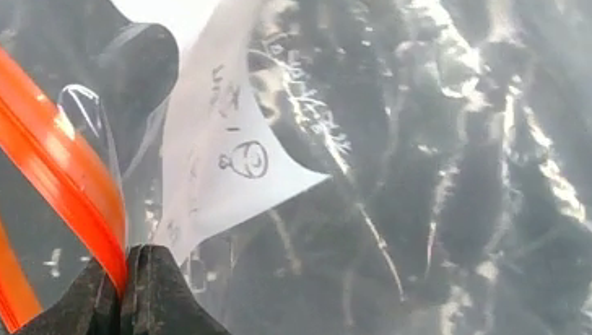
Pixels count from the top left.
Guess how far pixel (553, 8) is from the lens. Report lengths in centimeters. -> Maybe 29.4 centimeters.
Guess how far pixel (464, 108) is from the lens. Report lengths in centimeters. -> Maybe 30.5 centimeters.
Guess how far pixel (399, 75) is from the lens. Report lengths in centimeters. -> Maybe 31.1 centimeters.
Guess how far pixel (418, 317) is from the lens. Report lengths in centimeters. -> Maybe 31.3 centimeters.
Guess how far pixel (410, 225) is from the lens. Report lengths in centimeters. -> Maybe 31.2 centimeters.
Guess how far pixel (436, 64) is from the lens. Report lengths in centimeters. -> Maybe 30.7 centimeters.
